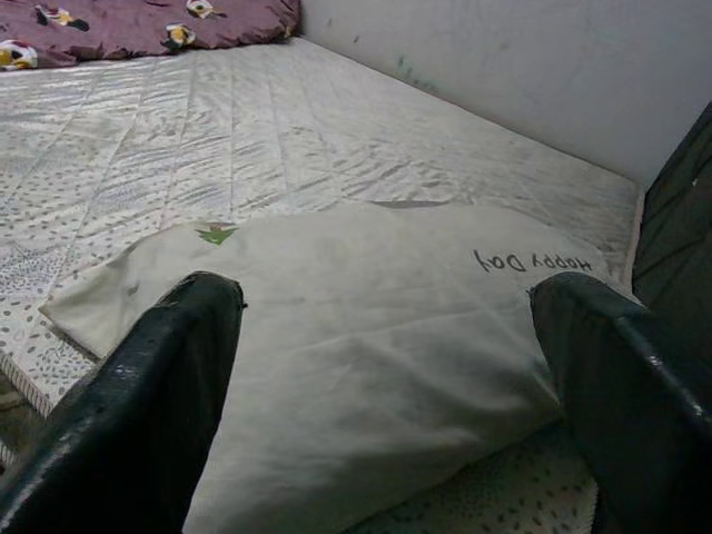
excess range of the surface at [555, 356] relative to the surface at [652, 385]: 0.031 meters
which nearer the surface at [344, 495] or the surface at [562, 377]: The surface at [562, 377]
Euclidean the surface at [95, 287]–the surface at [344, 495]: 0.349 meters
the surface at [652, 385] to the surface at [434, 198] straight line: 0.853 meters
